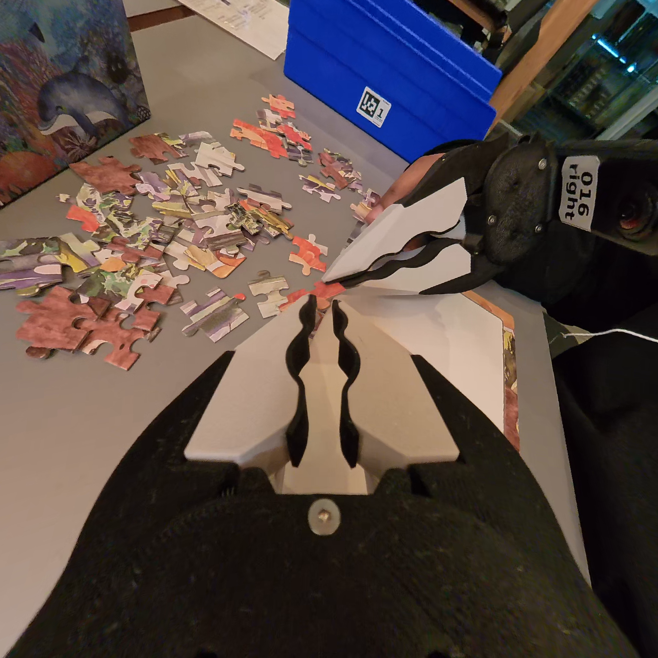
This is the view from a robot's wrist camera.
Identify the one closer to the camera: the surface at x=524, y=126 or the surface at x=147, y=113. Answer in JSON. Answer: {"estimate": "surface at x=147, y=113"}
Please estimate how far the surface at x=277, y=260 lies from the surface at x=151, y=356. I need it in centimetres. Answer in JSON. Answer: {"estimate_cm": 12.0}
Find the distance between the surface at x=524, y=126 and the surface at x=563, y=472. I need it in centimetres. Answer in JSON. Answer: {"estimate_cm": 508.1}
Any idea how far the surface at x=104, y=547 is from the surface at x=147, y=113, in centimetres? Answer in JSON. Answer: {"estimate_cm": 33.0}
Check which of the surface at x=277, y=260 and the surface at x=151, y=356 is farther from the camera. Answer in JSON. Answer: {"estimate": "surface at x=277, y=260"}
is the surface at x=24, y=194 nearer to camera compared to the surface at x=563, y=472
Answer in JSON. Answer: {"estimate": true}
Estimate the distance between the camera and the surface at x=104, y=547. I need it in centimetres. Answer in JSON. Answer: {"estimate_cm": 4.9}
